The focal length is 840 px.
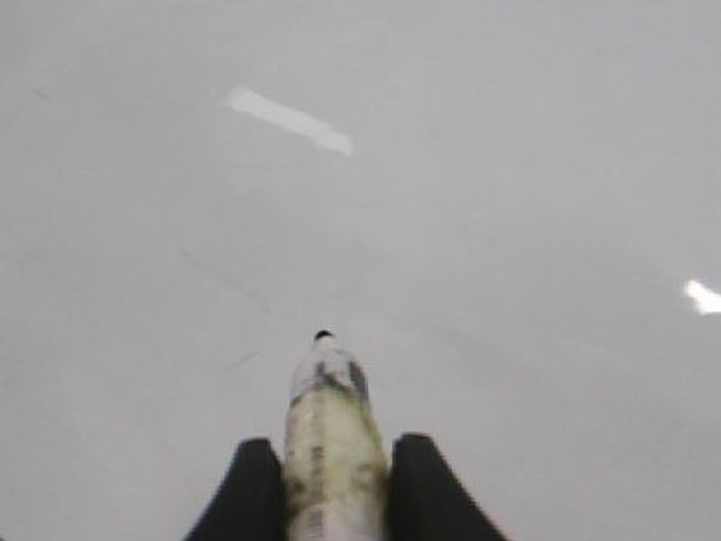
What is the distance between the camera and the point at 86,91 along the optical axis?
14.43 inches

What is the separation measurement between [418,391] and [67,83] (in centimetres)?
21.0

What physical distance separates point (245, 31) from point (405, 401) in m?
0.159

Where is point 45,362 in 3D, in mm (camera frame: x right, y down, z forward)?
(-138, 40, 366)

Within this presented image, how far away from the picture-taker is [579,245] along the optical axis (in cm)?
27.6

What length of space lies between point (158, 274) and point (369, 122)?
10.9 centimetres

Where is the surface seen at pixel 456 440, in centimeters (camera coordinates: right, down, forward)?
(3.3, 5.9, 28.9)

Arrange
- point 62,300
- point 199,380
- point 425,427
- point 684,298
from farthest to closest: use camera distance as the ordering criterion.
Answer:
1. point 62,300
2. point 199,380
3. point 425,427
4. point 684,298

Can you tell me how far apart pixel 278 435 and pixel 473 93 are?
14.5 centimetres

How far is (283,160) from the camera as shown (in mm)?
324

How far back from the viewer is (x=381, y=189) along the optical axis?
30.7 cm

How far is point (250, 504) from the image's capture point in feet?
0.305

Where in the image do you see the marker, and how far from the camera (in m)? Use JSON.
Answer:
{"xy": [329, 464], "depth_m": 0.109}

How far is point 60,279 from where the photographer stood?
0.365m

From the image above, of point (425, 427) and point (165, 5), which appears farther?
point (165, 5)

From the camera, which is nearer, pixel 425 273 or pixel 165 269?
pixel 425 273

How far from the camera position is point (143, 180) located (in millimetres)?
351

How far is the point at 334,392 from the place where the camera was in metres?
0.131
